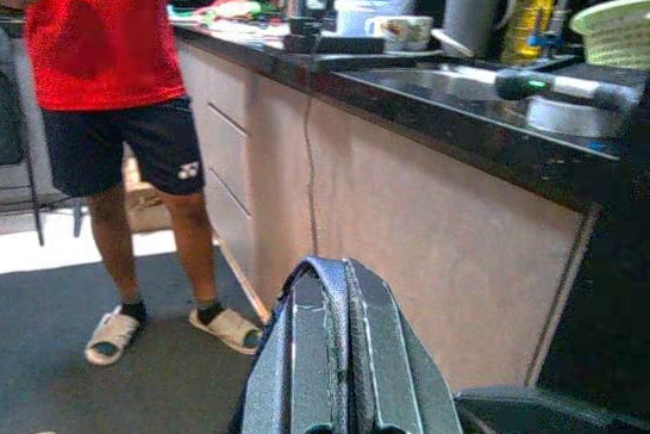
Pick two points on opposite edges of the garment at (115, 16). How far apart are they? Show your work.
Actual size ≈ 28.6 cm
Edges: (26, 25), (166, 12)
Apparent size = √((166 - 26)² + (25 - 12)²) = 141 px
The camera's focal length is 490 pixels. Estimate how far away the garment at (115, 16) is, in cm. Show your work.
Distance from the camera = focal length · actual size / apparent size = 490 · 28.6 / 141 = 99.4 cm
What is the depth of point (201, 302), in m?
1.292
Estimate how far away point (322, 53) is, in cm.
95.8
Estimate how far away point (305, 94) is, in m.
1.035
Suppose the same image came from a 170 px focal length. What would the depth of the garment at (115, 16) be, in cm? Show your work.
Distance from the camera = focal length · actual size / apparent size = 170 · 28.6 / 141 = 34.5 cm
